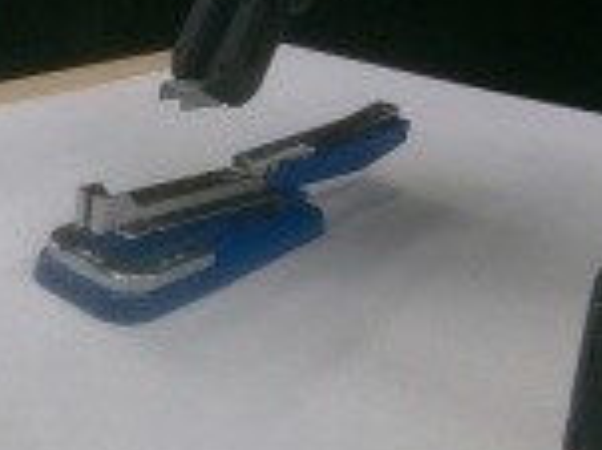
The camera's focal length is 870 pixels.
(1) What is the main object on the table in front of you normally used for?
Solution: Fastening sheets of paper together
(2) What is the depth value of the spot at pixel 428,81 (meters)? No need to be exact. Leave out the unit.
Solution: 0.70
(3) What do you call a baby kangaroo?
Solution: A joey
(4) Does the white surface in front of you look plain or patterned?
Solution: Plain
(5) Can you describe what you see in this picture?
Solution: An opened blue and silver stapler sits on a white surface, with a dark gripper finger above it and a dark background behind.
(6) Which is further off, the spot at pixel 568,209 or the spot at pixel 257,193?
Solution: spot at pixel 568,209
